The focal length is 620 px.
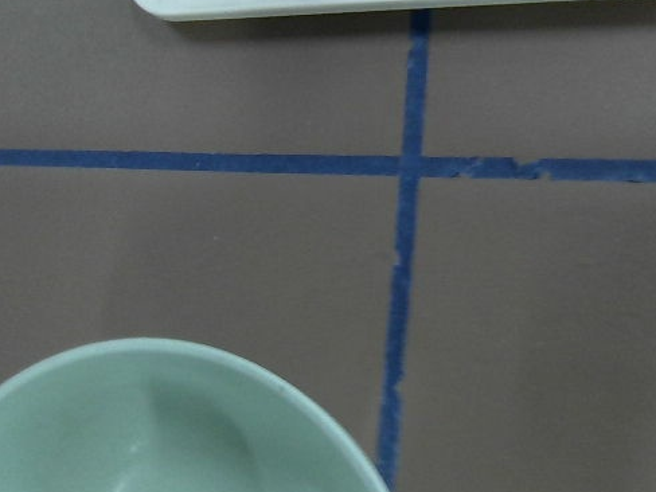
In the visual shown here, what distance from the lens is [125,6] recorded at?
1.198 feet

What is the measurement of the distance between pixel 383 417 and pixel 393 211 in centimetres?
9.6

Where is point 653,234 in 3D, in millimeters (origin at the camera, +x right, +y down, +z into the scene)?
(137, -5, 253)

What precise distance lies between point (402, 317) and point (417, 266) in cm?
2.5

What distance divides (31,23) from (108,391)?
11.33 inches

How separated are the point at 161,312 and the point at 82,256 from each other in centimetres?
6.0

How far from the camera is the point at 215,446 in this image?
193mm

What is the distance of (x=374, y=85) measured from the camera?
1.005 feet

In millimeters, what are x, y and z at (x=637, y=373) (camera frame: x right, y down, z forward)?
(128, 52, 247)

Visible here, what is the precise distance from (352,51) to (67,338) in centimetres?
21.4

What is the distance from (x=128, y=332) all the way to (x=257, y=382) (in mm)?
170

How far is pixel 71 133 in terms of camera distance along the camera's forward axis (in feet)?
1.195

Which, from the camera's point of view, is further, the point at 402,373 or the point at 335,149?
the point at 335,149

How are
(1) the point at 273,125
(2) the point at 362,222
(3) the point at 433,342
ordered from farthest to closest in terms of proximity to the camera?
(1) the point at 273,125 → (2) the point at 362,222 → (3) the point at 433,342

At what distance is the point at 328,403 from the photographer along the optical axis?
0.289m

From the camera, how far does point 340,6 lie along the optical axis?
311 mm

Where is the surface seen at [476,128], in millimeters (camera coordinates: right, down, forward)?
(69, -54, 286)

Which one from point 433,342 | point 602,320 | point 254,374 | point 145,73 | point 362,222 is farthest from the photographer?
point 145,73

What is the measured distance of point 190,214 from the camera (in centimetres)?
33.0

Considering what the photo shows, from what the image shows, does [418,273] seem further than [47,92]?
No

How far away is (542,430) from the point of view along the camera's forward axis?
0.256 meters

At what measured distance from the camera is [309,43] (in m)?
0.322
